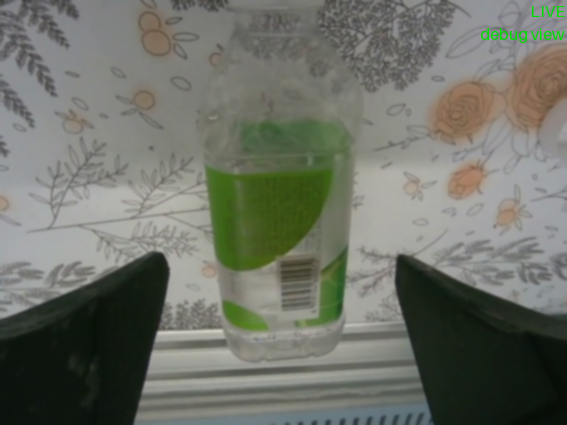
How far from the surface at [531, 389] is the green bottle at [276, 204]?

3.3 inches

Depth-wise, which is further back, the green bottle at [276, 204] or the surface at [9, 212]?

The surface at [9, 212] is more distant.

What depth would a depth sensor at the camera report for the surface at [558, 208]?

The surface at [558, 208] sits about 8.5 inches away.

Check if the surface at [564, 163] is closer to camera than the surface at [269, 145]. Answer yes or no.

no

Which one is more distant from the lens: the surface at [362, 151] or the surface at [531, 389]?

Probably the surface at [362, 151].

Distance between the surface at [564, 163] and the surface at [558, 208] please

Close to 1.2 inches.

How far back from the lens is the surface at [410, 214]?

About 8.1 inches from the camera.

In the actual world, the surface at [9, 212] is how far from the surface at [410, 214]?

I get 8.1 inches.

